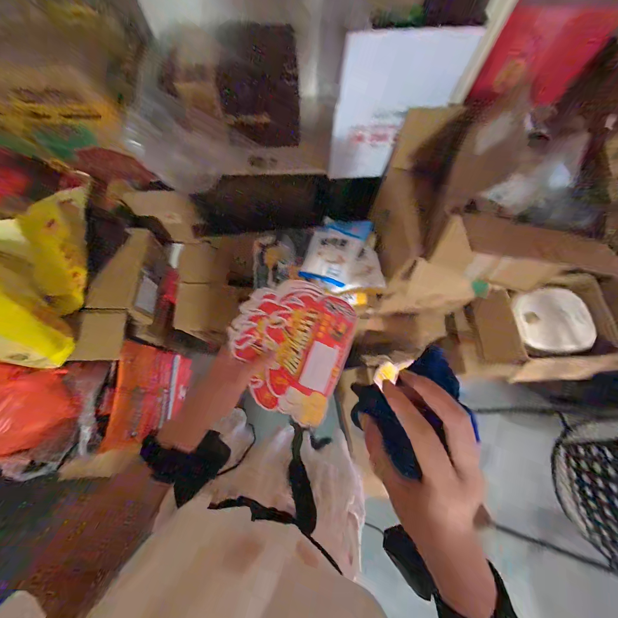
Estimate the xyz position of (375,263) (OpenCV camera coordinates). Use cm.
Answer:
(18.6, -12.6, 77.2)

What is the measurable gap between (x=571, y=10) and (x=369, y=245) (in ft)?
2.411

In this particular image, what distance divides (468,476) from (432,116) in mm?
734

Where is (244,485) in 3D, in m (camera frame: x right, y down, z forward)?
(-0.079, 0.217, 0.339)

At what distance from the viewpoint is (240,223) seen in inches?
31.69

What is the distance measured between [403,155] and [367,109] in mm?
142

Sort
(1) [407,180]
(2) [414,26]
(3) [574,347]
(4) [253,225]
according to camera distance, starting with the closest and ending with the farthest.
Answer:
(2) [414,26] → (1) [407,180] → (4) [253,225] → (3) [574,347]

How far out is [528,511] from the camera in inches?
41.66

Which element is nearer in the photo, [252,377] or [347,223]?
[252,377]

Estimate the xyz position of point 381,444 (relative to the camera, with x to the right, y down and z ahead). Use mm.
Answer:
(57, 106, 216)

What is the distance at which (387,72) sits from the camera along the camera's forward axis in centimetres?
62.2

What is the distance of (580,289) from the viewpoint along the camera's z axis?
934 mm

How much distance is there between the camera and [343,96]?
2.112 feet

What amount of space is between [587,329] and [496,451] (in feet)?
1.897

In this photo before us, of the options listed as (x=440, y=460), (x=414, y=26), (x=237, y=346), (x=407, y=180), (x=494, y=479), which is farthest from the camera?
(x=494, y=479)

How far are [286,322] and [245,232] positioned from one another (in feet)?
1.660

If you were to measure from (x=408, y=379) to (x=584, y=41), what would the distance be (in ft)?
3.527

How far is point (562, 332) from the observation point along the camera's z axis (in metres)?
0.948

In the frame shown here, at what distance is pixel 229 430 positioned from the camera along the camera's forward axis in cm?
34.9

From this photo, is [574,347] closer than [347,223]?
No

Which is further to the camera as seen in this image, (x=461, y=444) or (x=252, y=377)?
(x=252, y=377)

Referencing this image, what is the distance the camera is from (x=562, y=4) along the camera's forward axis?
68.4 cm

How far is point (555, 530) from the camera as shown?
101.9cm
